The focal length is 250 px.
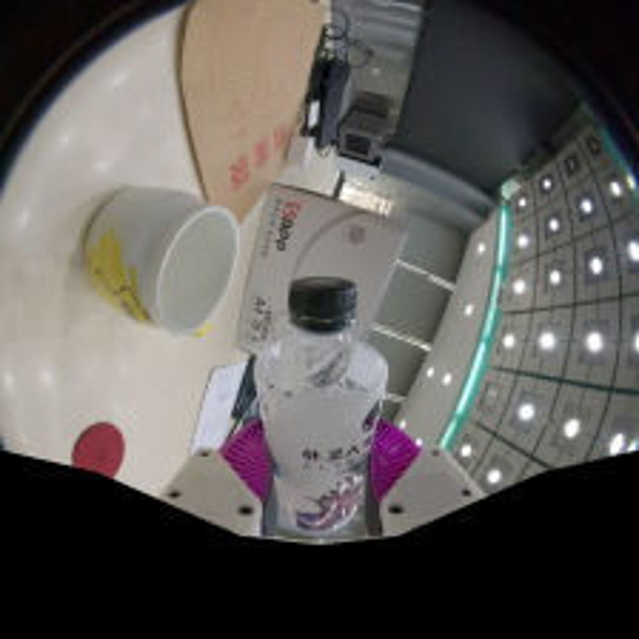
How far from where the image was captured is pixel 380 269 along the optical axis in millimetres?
361

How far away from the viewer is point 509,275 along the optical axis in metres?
2.763

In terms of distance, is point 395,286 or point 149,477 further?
point 395,286

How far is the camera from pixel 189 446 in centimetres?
37.8

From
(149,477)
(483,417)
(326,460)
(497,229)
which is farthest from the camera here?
(497,229)

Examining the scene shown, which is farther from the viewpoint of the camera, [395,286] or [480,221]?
[395,286]

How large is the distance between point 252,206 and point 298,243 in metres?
0.093

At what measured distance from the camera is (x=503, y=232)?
306.8 cm

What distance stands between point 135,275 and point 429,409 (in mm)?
4657

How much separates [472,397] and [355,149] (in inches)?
159.76

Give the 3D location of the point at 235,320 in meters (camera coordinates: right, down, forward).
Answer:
(-0.156, 0.005, 0.435)

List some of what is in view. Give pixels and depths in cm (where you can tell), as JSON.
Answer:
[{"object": "white cup", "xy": [183, 263], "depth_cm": 16.5}, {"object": "pale counter", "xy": [87, 172]}, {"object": "clear water bottle", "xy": [320, 400]}]

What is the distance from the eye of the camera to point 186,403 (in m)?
0.334

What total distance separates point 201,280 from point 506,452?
2779 millimetres

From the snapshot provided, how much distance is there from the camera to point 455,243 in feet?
15.796

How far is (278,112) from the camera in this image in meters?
0.244

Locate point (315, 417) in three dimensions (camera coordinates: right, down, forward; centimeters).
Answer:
(-0.2, 3.6, 8.5)

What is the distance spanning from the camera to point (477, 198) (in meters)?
3.443
